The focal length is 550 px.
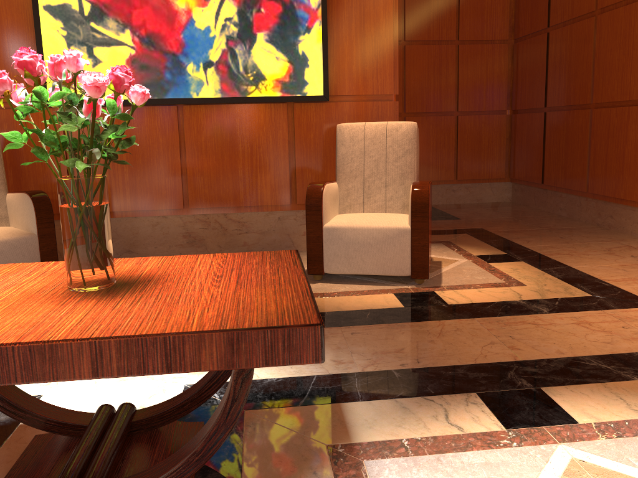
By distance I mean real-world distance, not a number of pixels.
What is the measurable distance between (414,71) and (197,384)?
5308 mm

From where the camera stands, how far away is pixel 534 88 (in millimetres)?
5931

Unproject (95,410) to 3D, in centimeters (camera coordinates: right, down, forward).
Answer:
(-76, 66, 188)

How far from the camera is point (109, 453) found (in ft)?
4.70

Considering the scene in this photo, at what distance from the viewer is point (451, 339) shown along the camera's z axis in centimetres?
242

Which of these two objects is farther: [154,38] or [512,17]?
[512,17]

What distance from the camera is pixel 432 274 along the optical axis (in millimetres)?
3486

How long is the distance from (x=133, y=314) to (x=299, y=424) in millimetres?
786

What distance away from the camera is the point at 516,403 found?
6.08 ft

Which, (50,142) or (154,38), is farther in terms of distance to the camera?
(154,38)

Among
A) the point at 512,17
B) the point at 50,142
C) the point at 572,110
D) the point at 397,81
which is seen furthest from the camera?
the point at 512,17

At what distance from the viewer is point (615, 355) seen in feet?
7.24

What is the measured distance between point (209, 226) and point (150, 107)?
960 millimetres

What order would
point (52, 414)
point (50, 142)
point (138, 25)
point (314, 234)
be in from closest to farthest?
point (50, 142) → point (52, 414) → point (314, 234) → point (138, 25)

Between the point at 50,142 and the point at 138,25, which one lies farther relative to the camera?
the point at 138,25

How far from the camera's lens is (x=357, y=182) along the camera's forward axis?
365 cm

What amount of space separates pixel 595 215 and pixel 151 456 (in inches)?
183

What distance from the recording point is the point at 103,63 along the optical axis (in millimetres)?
3818

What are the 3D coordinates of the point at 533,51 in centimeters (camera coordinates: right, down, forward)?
(230, -177, 592)

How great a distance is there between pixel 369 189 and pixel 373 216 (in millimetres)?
301

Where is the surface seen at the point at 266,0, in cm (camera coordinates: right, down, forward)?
(-36, -152, 387)

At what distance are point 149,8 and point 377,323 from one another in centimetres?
269

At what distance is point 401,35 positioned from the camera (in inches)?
245
